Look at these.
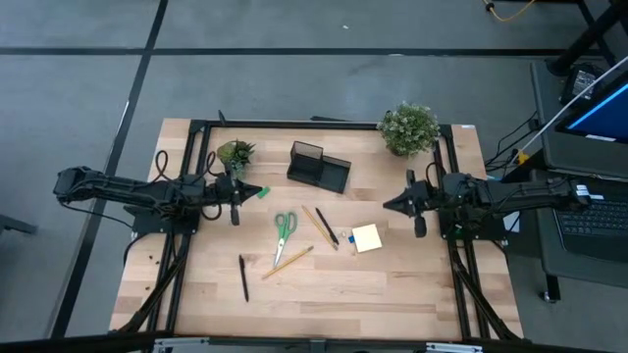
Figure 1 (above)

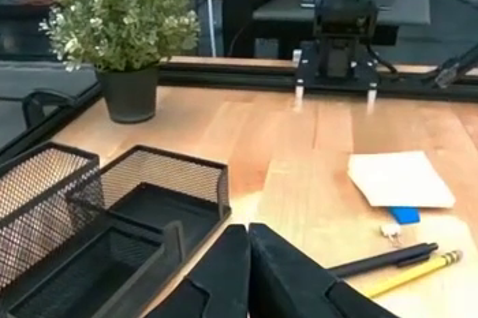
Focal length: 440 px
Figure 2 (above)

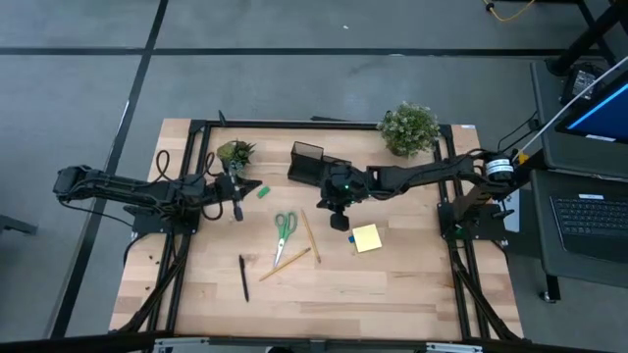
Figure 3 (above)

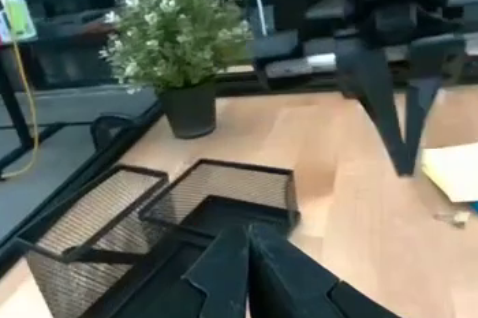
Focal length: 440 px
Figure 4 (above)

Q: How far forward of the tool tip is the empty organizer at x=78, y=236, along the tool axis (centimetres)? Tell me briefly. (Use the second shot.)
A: About 20.6 centimeters along the axis.
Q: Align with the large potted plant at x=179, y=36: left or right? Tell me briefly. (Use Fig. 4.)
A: Left, no doubt.
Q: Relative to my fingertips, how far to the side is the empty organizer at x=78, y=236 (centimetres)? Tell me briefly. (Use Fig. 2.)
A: 10.9 centimeters left, more or less.
